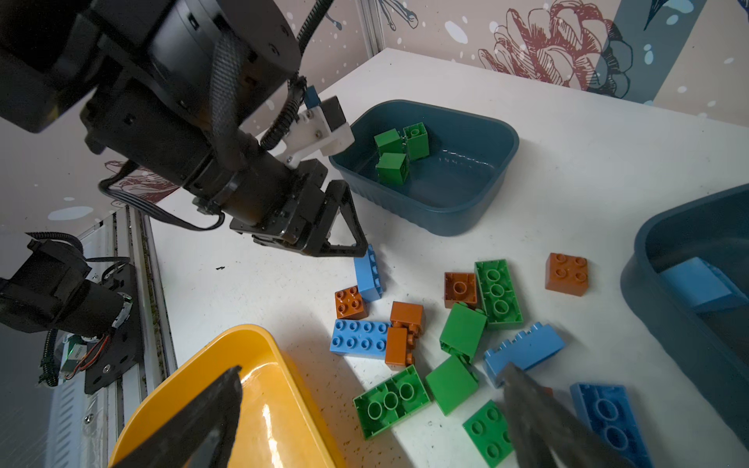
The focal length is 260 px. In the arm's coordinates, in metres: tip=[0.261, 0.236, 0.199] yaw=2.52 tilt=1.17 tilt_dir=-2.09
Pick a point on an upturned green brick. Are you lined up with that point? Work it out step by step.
Upturned green brick: at (391, 400)
Spot straight below the gripper: (422, 428)
Error right in the image ≈ -0.025 m
Error up in the image ≈ 0.019 m
Image right, in the arm's axes = (cos(yaw), sin(yaw)) = (cos(2.52), sin(2.52)) = (-0.813, 0.582)
Image up, in the arm's axes = (-sin(yaw), cos(yaw)) = (-0.582, -0.813)
Move = error right × image right + error up × image up = -0.025 × (-0.813, 0.582) + 0.019 × (-0.582, -0.813) = (0.009, -0.030) m
Target = tip + move = (0.261, 0.236) + (0.009, -0.030) = (0.270, 0.206) m
Length of the move = √(0.009² + (-0.030)²) = 0.031 m
Lined up (within 0.02 m)? 0.031 ≥ 0.02, so no
